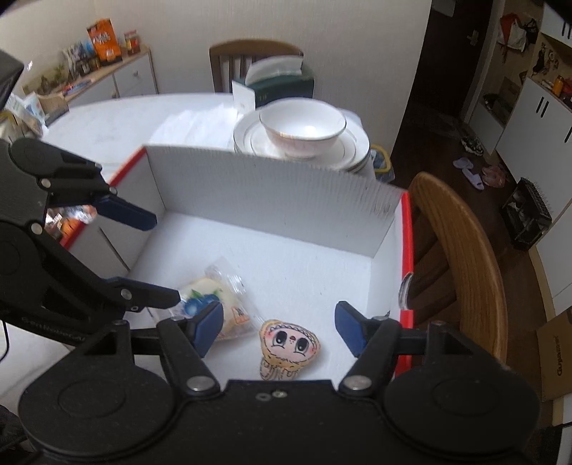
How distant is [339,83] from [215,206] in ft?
3.495

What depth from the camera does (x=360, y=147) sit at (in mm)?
362

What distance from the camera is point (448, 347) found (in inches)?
2.84

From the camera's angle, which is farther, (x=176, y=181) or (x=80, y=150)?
(x=80, y=150)

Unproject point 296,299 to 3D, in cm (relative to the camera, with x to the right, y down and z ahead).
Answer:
(1.7, 5.7, 27.1)

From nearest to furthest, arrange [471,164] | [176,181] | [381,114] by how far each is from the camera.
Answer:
[176,181] → [381,114] → [471,164]

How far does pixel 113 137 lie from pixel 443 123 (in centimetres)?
278.8

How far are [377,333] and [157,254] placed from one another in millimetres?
280

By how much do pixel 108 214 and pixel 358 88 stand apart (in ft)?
3.982

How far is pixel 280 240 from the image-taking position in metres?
0.313

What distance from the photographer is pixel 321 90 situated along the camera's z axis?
3.568 feet

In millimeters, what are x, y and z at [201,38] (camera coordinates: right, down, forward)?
(-368, -964, 928)

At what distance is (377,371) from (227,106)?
566mm

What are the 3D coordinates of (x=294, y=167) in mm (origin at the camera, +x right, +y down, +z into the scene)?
(13, -70, 235)

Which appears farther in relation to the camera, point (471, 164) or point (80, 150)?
point (471, 164)

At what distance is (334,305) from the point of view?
26.8cm

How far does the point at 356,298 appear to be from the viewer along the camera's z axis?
272mm

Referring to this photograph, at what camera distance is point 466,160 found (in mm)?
1759

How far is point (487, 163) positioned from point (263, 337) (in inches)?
101.21

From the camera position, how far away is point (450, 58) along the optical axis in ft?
5.712

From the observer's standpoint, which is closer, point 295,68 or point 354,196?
point 354,196

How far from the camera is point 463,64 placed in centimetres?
174.0

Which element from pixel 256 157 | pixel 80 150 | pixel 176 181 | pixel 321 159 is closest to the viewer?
pixel 256 157
